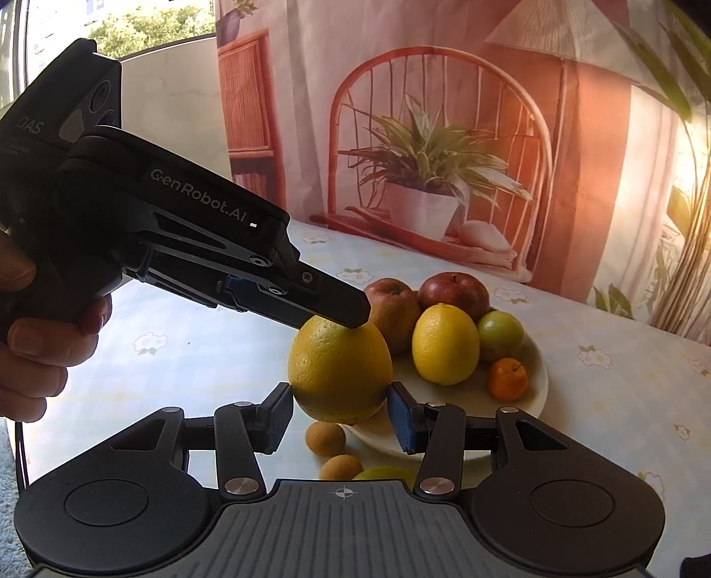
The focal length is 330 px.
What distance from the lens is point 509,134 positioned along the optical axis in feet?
1.280

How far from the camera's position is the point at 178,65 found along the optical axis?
0.691 m

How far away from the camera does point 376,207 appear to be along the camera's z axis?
0.608 m

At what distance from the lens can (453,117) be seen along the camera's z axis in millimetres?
424

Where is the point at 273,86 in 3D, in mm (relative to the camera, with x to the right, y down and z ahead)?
(-140, -462, 563)

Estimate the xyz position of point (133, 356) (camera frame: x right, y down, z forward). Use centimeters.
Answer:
(-22.7, 5.1, 31.0)

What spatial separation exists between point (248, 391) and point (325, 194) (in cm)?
50.2

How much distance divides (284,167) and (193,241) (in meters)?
0.645

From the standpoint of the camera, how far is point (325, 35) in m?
0.446

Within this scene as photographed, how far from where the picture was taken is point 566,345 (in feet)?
0.965

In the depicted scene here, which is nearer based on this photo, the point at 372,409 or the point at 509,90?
the point at 372,409

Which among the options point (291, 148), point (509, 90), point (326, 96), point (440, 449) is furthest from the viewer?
point (291, 148)

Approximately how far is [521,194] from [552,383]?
30.7cm

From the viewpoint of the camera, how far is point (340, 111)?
52.9 centimetres

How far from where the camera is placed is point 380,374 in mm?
142

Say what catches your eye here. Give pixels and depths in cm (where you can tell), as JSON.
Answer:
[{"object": "held lemon", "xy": [340, 371], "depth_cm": 13.5}, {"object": "green fruit", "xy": [384, 474]}]

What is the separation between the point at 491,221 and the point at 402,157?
18.3cm

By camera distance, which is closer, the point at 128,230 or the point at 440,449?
the point at 440,449
